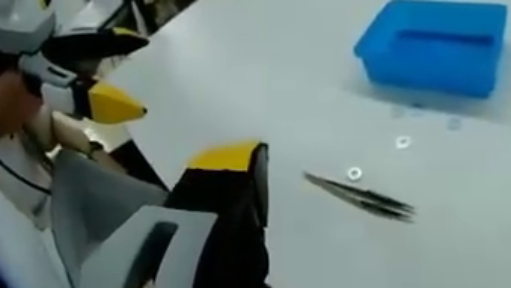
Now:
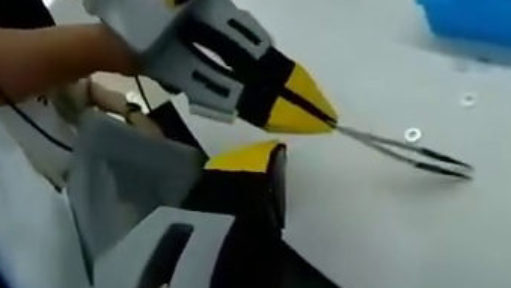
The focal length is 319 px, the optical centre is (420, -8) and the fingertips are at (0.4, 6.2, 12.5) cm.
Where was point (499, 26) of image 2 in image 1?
[430, 74]
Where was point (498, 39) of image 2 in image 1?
[430, 86]
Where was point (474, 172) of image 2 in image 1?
[414, 211]
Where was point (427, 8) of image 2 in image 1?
[365, 59]
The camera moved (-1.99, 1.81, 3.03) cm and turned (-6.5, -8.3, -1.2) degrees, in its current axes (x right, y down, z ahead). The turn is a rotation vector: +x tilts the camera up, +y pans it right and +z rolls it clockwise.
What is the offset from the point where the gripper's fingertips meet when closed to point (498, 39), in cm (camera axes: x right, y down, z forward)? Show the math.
Match in image 1: (430, 86)
Lens distortion: small
With the camera's turn undone = (430, 86) rotated by (6.5, 8.3, 1.2) degrees = (474, 49)
Disparity in x = 474 - 498 = -24 px
Pixels from centre = 474 - 420 = 54 px
Depth = (focal length * move right - pixels from centre * move ahead) / disparity = (319 * (-1.99) - 54 * 3.03) / (-24) = (-634.81 - 163.62) / (-24) = -798.43 / (-24) = 33.3 cm
Right of the camera ~ 8.4 cm
Down from the camera ~ 5.1 cm
Offset = (right, down, depth) - fingertips = (8.4, 5.1, 33.3) - (0.4, 6.2, 12.5) = (8.0, -1.1, 20.8) cm
Between the fingers? no
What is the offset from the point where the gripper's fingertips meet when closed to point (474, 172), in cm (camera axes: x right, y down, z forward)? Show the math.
Match in image 1: (414, 211)
Lens distortion: too large to triangulate
Depth ~ 22.0 cm
Right of the camera ~ 4.3 cm
Down from the camera ~ 14.2 cm
Offset = (right, down, depth) - fingertips = (4.3, 14.2, 22.0) - (0.4, 6.2, 12.5) = (3.9, 8.0, 9.5) cm
Between the fingers? no
